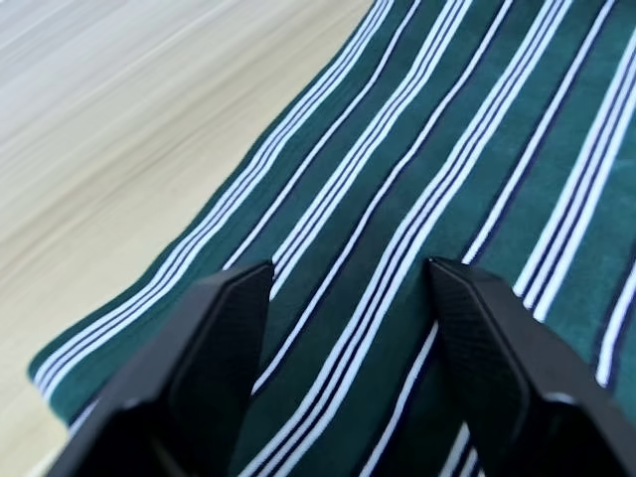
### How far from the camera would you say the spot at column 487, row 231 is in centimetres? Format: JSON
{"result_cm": 9.8}

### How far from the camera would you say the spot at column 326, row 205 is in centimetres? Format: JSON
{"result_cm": 11.7}

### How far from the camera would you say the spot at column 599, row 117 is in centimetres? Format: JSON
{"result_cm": 10.8}

